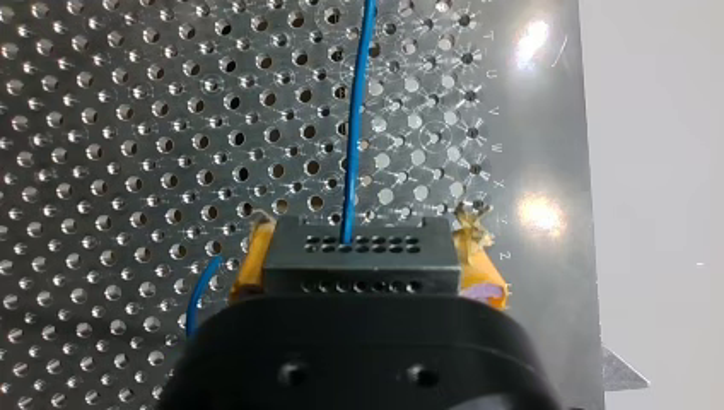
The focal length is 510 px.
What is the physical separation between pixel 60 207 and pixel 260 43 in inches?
5.87

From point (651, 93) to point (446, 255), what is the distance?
0.848 ft

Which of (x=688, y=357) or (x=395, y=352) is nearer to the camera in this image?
(x=395, y=352)

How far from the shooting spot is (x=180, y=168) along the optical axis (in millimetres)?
298

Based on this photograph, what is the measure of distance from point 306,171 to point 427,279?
0.205m

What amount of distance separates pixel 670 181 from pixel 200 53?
0.283m

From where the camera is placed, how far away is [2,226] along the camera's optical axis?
29.9 centimetres

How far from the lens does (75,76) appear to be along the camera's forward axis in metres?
0.293

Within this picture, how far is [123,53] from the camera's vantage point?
293 mm

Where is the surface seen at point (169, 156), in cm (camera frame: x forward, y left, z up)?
(29.6, 11.2, 3.6)

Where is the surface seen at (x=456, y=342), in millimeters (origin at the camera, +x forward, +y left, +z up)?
(79, -14, -19)

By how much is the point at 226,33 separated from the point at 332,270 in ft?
0.775

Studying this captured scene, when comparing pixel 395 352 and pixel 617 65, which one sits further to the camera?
pixel 617 65

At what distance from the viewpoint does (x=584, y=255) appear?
0.300m

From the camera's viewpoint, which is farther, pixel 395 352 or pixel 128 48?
pixel 128 48

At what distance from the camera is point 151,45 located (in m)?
0.293

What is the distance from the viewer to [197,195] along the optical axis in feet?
0.988

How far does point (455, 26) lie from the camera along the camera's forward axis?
0.290 metres

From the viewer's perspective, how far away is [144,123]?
295mm

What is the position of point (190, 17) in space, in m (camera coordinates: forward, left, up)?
(0.295, 0.099, 0.115)

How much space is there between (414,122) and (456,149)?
2.9 cm
